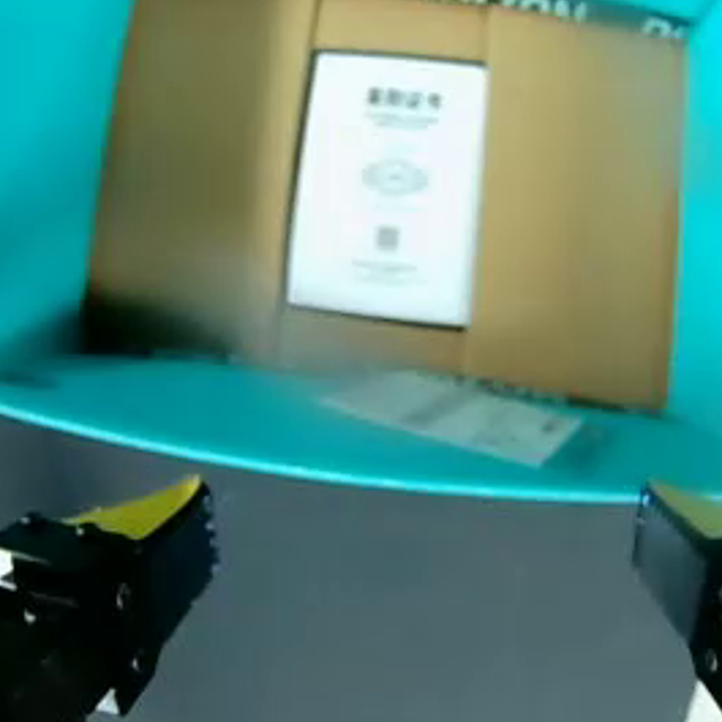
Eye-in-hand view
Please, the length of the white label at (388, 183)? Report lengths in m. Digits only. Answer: 0.161
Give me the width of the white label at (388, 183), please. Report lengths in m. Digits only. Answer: 0.109
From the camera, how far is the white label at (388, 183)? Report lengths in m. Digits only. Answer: 0.343
